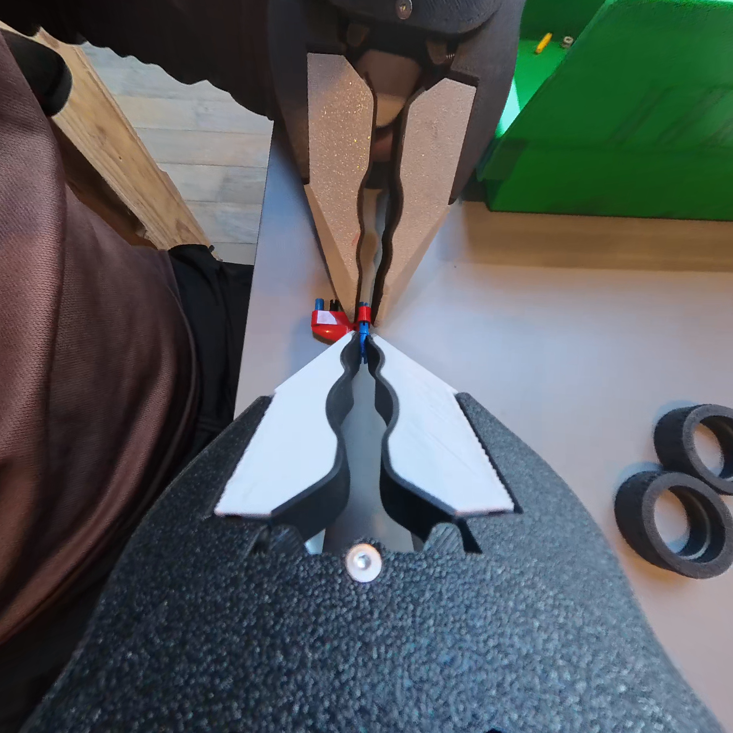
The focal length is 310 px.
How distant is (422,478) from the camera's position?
7.0 centimetres

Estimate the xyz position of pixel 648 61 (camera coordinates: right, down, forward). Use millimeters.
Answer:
(106, -115, 115)

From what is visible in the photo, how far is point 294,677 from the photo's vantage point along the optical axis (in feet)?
0.131

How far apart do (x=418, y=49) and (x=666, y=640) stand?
0.263 metres

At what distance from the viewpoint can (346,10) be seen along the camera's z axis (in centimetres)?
10.3

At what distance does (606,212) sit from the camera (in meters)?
0.198

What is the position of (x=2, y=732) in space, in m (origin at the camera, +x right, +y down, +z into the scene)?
(-0.184, 0.185, 0.156)

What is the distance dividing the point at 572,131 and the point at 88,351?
0.886ft

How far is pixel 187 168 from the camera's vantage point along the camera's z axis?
42.27 inches

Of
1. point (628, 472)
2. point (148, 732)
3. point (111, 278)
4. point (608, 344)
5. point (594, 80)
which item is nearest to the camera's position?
point (148, 732)

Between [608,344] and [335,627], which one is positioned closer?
[335,627]

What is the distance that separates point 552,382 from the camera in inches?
6.53

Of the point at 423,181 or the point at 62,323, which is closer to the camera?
the point at 423,181

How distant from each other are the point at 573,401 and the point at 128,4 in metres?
0.364

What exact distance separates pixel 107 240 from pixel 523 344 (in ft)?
0.927

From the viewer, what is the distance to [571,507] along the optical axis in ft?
0.213

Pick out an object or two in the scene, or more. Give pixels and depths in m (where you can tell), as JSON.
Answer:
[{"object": "thin blue pin", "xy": [362, 337]}, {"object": "green bin", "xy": [619, 131], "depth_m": 0.143}]

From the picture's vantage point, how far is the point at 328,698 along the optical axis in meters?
0.038
